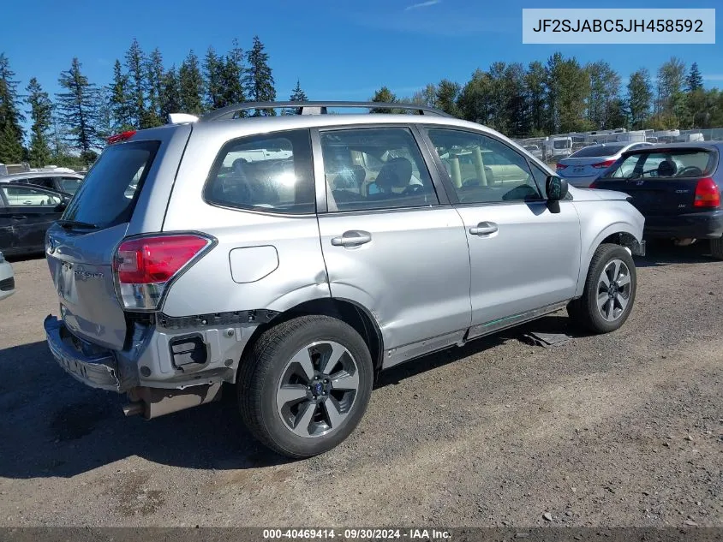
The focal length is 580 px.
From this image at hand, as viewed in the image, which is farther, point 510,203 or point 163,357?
point 510,203

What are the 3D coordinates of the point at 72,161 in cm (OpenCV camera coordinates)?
(-3121, -1184, 6270)

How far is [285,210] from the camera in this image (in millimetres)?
3250

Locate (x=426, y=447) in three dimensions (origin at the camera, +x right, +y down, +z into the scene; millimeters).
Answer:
(380, 1037, 3416)

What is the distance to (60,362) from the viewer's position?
3.41 m

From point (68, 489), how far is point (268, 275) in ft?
5.40

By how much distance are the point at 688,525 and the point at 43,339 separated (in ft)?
18.5

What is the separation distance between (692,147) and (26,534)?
8.61 meters

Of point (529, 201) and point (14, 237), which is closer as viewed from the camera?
point (529, 201)

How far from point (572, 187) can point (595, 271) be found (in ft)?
2.41

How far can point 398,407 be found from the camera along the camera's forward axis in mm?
3967

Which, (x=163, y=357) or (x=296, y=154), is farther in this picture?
(x=296, y=154)

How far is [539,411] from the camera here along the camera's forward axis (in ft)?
12.4

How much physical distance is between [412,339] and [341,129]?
1.40 m

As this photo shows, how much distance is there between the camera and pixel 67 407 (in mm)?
4264

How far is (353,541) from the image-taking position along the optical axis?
265 cm

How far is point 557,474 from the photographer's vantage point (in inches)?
120

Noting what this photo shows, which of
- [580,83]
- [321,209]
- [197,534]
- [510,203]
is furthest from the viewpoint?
[580,83]

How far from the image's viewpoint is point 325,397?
334 centimetres

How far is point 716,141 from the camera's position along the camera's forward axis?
8.47 meters

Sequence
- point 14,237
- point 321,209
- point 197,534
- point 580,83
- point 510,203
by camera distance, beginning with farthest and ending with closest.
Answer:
point 580,83
point 14,237
point 510,203
point 321,209
point 197,534

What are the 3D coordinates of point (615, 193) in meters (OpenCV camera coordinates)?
(2.32, -0.71, 5.32)

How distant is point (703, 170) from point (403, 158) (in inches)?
227
